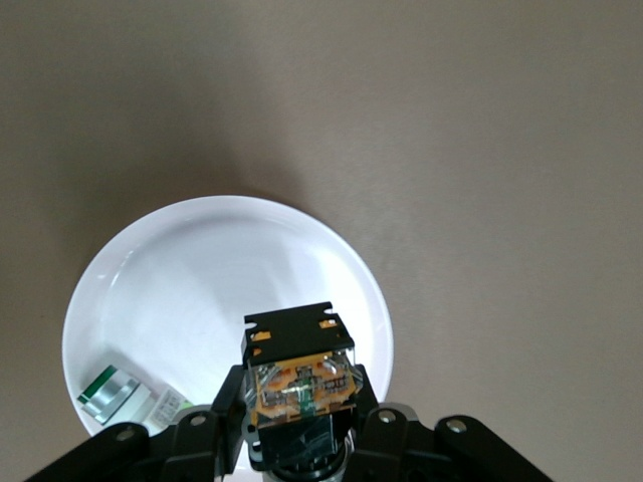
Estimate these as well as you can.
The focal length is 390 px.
Prompt: Would you say point (248, 263) is behind point (443, 446), depth-wise, from the camera's view? True or false?
Response: true

Prompt: Find the white-pink plate. Give the pixel, then the depth in millimetres.
Response: (201, 270), 228 millimetres

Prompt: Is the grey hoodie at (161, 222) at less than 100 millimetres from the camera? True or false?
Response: I can't see the grey hoodie here.

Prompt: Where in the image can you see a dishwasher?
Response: I don't see any dishwasher in this image.

